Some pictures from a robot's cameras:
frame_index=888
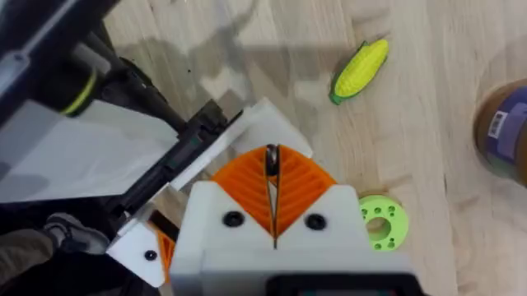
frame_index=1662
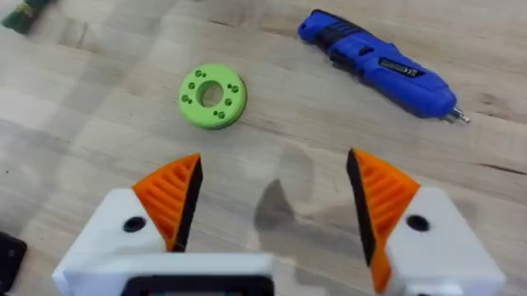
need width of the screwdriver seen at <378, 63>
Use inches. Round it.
Somewhere near 2 in.
